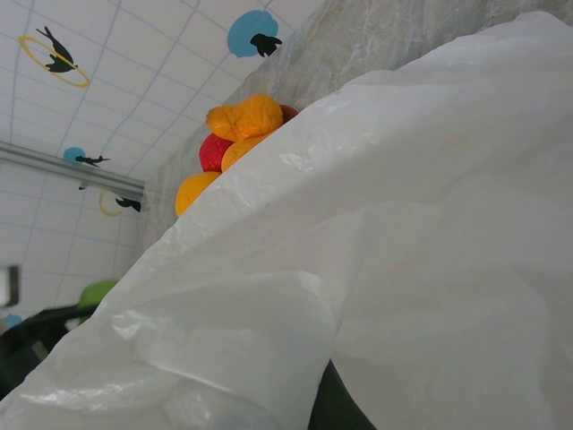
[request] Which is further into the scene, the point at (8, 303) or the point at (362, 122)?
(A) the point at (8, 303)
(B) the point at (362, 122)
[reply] (A) the point at (8, 303)
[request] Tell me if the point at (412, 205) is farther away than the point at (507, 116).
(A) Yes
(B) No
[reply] (A) Yes
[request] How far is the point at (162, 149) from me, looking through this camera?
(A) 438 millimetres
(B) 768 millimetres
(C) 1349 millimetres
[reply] (B) 768 millimetres
